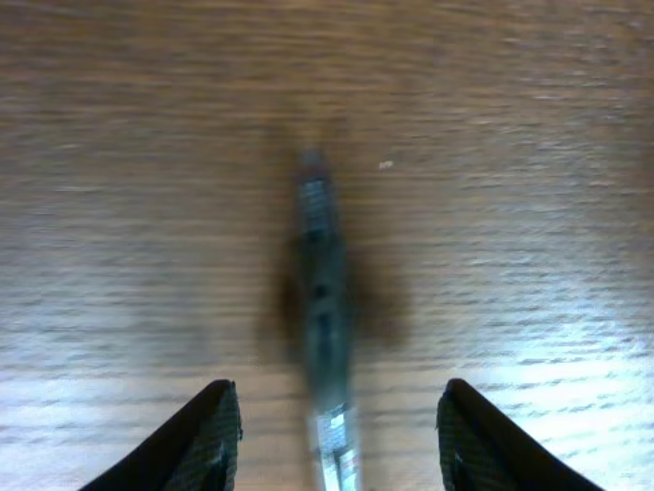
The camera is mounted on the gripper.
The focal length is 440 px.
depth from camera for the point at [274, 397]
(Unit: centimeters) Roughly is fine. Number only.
11
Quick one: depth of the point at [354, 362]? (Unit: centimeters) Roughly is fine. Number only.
11
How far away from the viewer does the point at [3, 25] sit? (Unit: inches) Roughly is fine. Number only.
3
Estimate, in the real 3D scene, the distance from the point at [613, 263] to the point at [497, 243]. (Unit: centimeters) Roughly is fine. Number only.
3
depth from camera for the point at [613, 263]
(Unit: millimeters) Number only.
99
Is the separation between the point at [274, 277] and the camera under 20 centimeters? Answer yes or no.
yes
